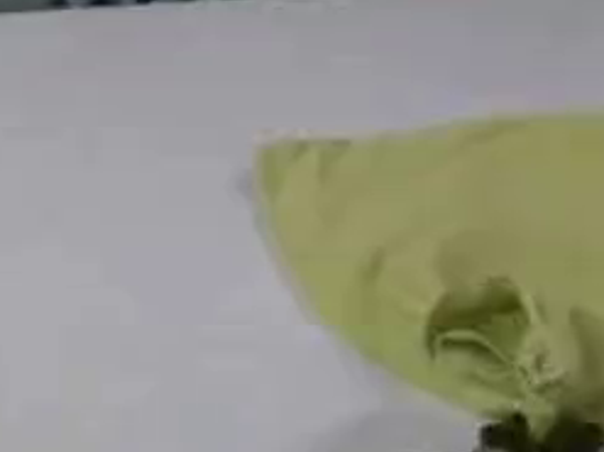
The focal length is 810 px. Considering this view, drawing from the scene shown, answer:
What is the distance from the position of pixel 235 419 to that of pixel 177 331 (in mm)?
53

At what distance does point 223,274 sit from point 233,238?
27mm

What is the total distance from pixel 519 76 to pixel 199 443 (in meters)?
0.319

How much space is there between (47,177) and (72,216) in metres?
0.045

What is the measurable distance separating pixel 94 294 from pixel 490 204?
15.8cm

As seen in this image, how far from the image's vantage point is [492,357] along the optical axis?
250mm

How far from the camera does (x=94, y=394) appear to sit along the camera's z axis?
0.276 metres

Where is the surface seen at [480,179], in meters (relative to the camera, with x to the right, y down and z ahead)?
(0.079, -0.021, 0.353)

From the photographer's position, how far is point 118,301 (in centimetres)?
32.2

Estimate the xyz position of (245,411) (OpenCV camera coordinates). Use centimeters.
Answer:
(-1.6, 5.8, 26.0)

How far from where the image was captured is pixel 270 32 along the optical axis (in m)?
0.577

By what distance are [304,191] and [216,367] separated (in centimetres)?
10.8

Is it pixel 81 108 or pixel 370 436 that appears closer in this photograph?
pixel 370 436

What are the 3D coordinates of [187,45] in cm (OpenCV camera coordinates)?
(-7.2, -12.0, 57.0)

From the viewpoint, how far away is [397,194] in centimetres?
35.0

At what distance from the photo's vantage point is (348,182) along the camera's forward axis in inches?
14.29

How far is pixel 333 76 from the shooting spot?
0.501m

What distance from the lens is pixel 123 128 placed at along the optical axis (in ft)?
1.519

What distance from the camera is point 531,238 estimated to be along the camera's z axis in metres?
0.311
